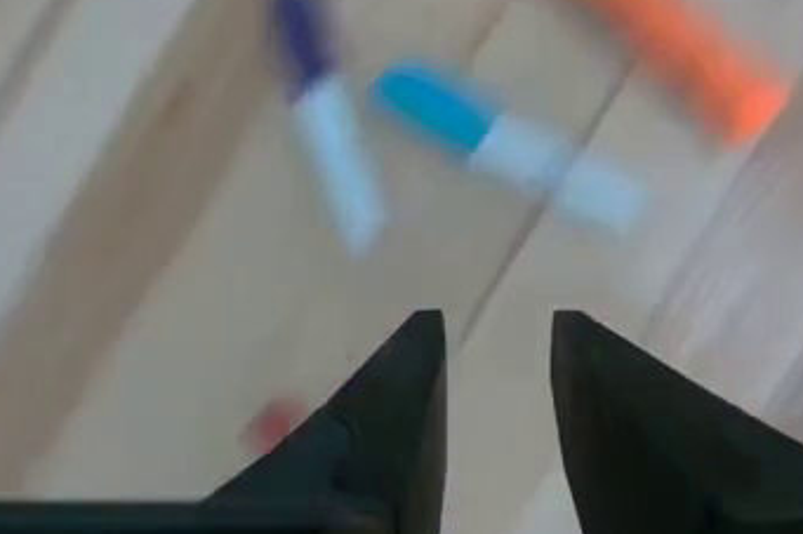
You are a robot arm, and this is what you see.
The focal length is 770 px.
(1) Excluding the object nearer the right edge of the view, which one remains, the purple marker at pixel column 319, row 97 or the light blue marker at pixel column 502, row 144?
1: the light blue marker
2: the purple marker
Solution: 2: the purple marker
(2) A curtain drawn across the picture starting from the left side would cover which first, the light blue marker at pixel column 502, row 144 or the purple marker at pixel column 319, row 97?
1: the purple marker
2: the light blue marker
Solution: 1: the purple marker
